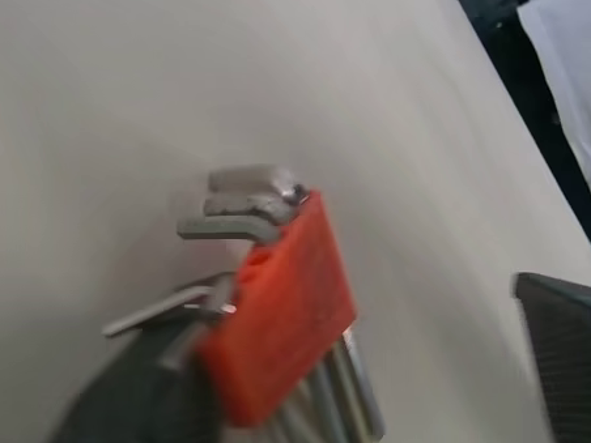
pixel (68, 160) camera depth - 0.097 m
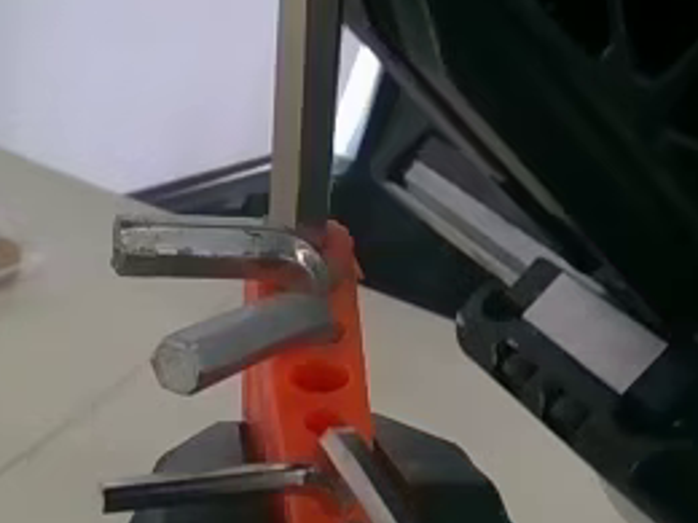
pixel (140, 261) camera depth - 0.078 m
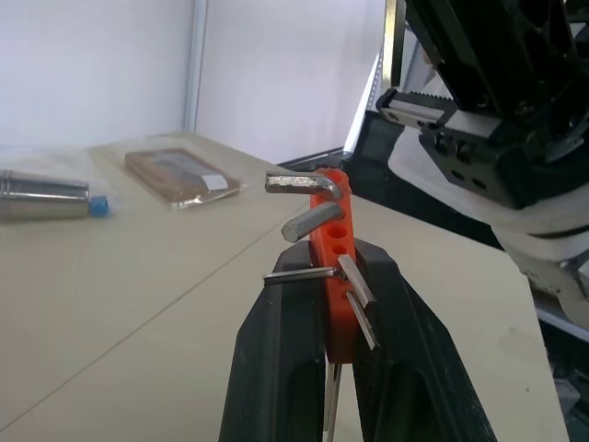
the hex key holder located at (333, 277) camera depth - 0.073 m
